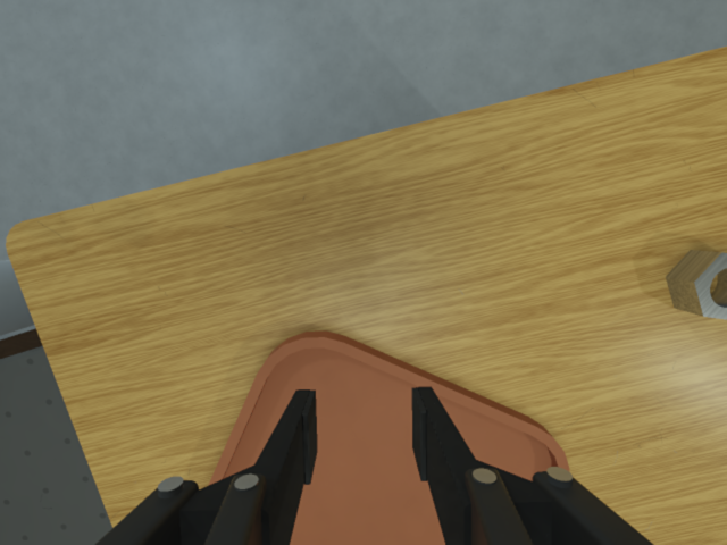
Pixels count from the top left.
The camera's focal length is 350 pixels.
How far in the gripper's pointing direction does the nut lie beyond the fingertips, in cm? Answer in JSON.

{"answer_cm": 8.5}

Where is the point at [173, 199] left-right relative to the gripper fingers, and how far, in cm? Answer in JSON. Positive means left.

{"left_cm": 11.8}

sideways move needed to align with the nut, in cm? Answer in JSON. Positive means left.

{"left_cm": -19.5}

Shift needed to aim at the tray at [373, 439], excluding any forward motion, in cm? Answer in JSON. Count left and up as positive.

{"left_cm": -0.7, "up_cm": -7.1}

Depth reading at the tray, in cm? Answer in JSON.

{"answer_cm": 24.0}

